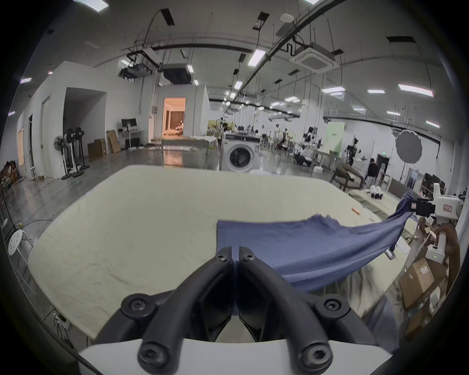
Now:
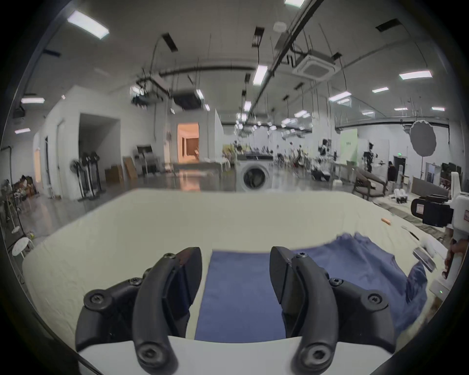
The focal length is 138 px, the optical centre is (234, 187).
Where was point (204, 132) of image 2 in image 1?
[190, 107]
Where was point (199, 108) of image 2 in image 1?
[188, 83]
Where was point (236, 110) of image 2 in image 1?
[226, 87]
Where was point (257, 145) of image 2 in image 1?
[243, 123]
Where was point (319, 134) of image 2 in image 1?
[307, 121]
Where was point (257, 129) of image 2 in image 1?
[245, 107]
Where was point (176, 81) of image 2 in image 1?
[168, 55]
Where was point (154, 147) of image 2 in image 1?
[138, 120]
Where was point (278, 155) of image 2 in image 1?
[263, 135]
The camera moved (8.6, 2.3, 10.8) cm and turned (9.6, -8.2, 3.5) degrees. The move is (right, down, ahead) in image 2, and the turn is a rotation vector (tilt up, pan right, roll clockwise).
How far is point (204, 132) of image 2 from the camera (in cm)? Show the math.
Match in image 1: (190, 107)
Lens distortion: too large to triangulate
Depth by eye ≈ 654.1 cm
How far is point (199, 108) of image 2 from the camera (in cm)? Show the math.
Match in image 1: (188, 83)
Lens distortion: too large to triangulate
Depth by eye ≈ 617.6 cm
